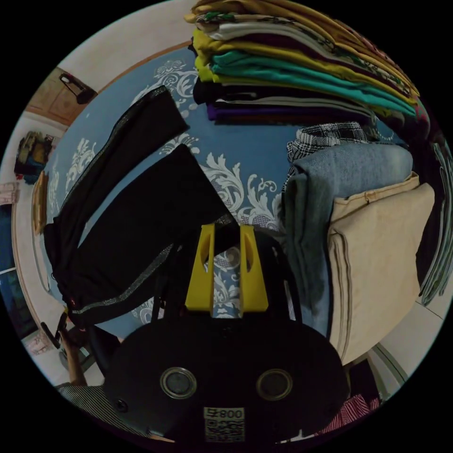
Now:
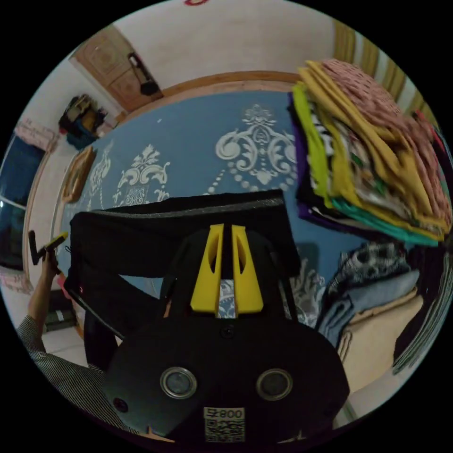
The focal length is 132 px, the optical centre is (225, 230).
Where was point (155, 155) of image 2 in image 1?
[86, 143]
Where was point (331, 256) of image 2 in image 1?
[274, 154]
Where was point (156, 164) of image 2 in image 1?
[87, 150]
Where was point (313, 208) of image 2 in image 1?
[217, 101]
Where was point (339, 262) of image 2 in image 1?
[288, 159]
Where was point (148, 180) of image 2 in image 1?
[83, 167]
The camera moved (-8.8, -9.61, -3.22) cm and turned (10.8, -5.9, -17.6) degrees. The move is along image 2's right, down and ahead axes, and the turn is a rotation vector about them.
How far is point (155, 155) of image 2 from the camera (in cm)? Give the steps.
Match in image 1: (86, 143)
Lens distortion: too large to triangulate
Depth by eye ≈ 31.4 cm
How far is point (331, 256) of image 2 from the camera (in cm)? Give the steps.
Match in image 1: (274, 154)
Lens distortion: too large to triangulate
Depth by eye ≈ 19.7 cm
